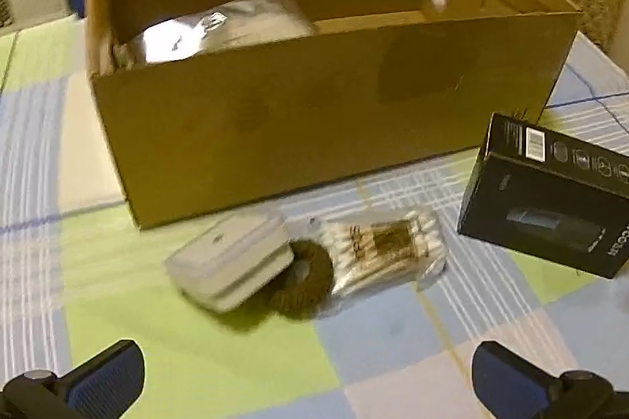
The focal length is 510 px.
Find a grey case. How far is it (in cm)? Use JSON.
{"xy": [231, 260], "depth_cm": 25.8}
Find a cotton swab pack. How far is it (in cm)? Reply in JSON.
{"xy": [383, 247], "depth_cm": 30.9}
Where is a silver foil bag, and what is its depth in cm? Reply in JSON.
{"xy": [215, 23], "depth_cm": 38.9}
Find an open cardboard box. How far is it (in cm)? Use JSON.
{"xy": [323, 111], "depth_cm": 30.3}
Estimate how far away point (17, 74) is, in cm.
43.0
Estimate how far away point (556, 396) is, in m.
0.09
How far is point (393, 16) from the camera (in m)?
0.51
